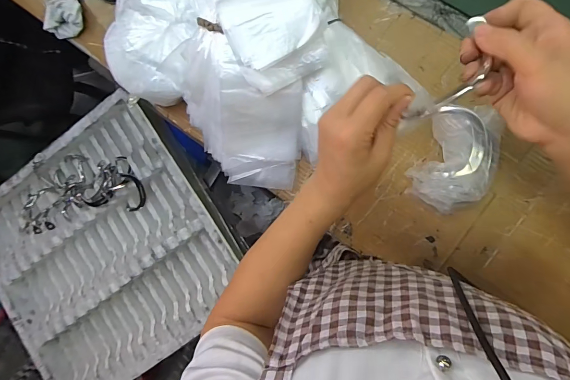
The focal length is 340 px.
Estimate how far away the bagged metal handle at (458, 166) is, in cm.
44.0
